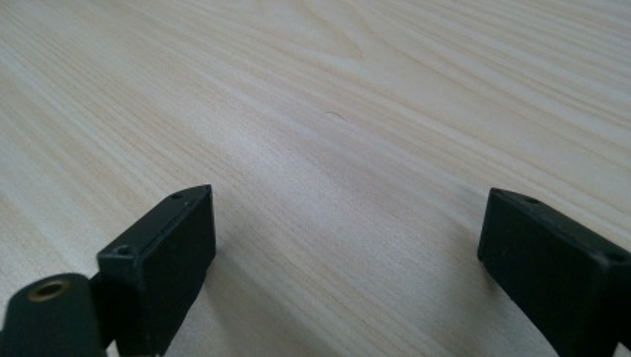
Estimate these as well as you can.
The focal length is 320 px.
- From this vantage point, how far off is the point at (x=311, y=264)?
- 0.101 m
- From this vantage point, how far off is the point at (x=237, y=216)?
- 0.109 m
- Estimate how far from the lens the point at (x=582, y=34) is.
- 0.151 m
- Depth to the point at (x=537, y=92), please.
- 0.134 m
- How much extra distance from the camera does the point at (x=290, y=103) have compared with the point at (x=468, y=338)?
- 0.040 m
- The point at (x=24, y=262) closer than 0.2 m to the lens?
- yes
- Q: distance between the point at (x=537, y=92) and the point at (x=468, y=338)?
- 0.105 m
